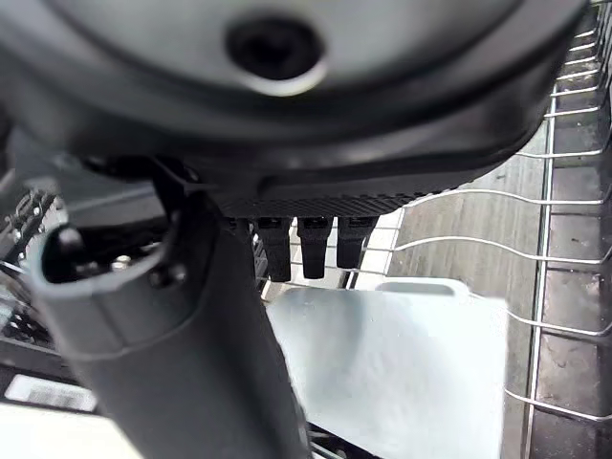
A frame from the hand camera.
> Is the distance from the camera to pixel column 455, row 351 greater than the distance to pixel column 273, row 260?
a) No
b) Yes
a
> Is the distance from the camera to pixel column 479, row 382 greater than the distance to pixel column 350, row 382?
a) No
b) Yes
a
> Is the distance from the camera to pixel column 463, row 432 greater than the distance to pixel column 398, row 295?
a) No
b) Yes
a
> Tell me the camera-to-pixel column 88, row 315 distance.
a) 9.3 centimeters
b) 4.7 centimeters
b
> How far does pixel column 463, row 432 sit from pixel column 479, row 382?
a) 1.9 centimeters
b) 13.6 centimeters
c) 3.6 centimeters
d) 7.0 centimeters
a
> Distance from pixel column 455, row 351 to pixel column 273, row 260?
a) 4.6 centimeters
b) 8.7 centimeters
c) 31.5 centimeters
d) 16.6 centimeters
b
